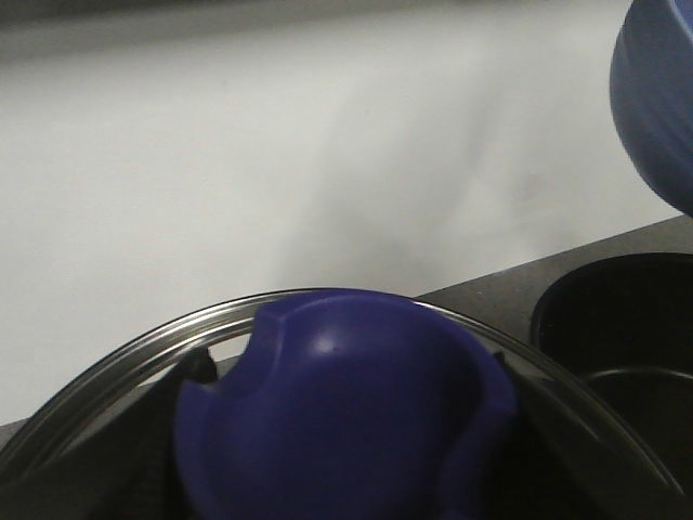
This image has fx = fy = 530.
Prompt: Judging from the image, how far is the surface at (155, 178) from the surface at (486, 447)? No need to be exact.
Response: About 329 millimeters apart.

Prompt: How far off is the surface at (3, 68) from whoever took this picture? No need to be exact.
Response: Around 310 millimeters.

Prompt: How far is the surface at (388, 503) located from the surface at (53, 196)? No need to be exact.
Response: Best guess: 333 millimeters.

